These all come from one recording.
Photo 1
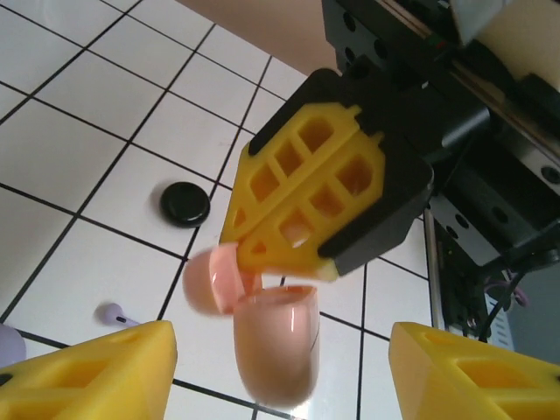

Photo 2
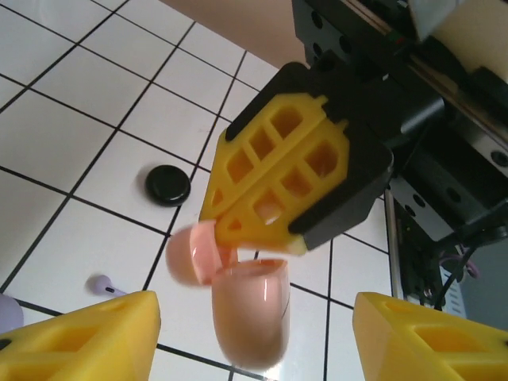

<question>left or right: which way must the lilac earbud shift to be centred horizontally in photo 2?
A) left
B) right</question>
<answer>B</answer>
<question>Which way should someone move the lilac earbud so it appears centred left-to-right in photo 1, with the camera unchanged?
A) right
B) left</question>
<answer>A</answer>
